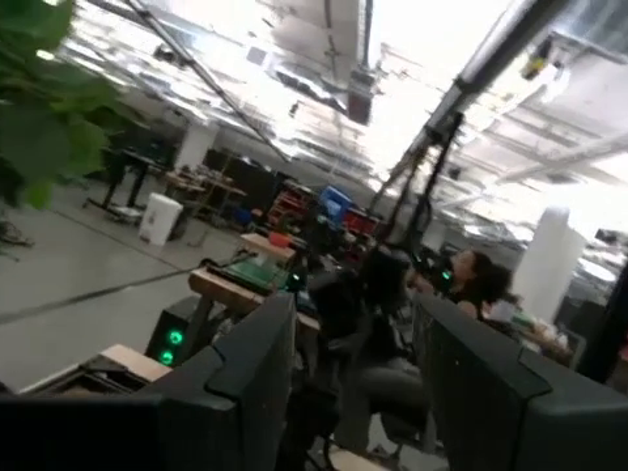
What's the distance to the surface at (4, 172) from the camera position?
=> 207 mm
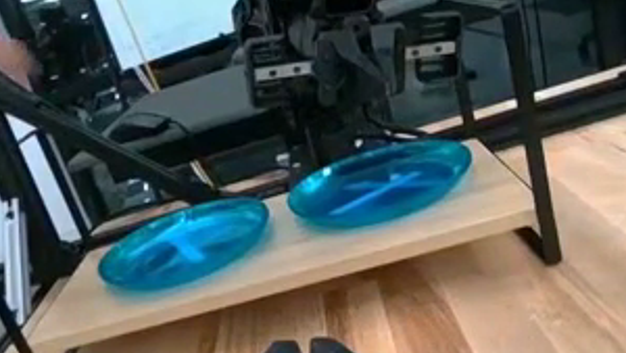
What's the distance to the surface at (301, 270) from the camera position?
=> 491 mm
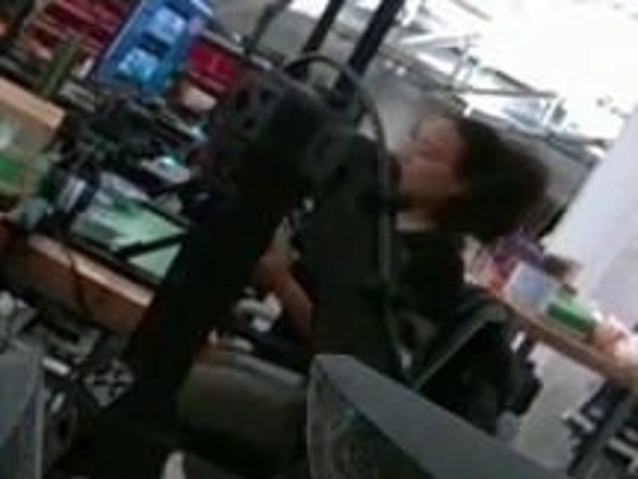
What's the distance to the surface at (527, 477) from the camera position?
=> 81 mm
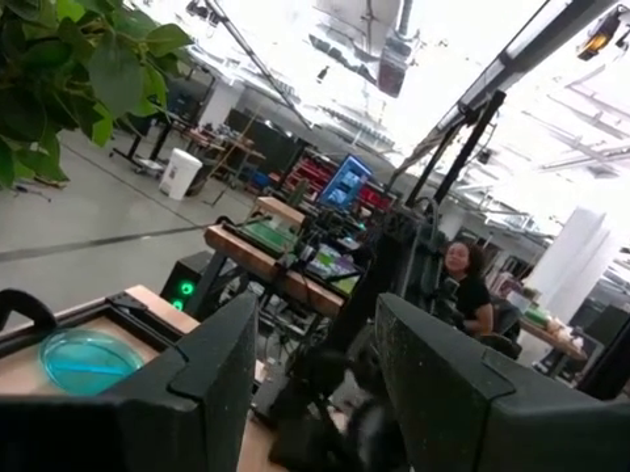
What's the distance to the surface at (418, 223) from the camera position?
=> 570 mm
